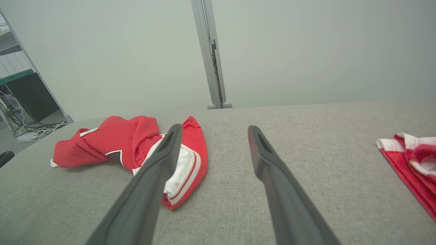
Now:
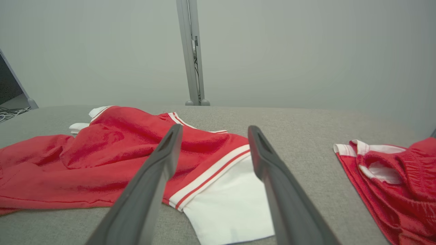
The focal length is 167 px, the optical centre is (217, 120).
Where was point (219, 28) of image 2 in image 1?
[236, 28]
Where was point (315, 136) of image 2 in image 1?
[353, 132]
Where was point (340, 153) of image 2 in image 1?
[386, 148]
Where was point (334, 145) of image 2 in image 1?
[377, 140]
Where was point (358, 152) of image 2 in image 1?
[406, 147]
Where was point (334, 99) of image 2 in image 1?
[367, 90]
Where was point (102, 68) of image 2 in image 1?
[127, 80]
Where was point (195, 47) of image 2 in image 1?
[213, 50]
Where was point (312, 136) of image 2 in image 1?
[350, 132]
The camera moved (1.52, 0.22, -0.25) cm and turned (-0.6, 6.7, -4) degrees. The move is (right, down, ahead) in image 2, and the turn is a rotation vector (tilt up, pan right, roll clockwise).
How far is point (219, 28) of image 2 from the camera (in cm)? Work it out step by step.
Same point in image 1: (236, 28)
Lens distortion: small
Without the rotation = (236, 28) rotated by (0.6, -6.7, 4) degrees = (223, 27)
Disparity in x = 223 - 219 = 4 px, too small to triangulate
Depth ≈ 60.5 cm
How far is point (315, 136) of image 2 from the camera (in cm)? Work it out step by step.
Same point in image 1: (353, 132)
Lens distortion: small
Without the rotation = (353, 132) rotated by (0.6, -6.7, 4) degrees = (322, 137)
Disparity in x = 322 - 315 = 7 px, too small to triangulate
Depth ≈ 30.4 cm
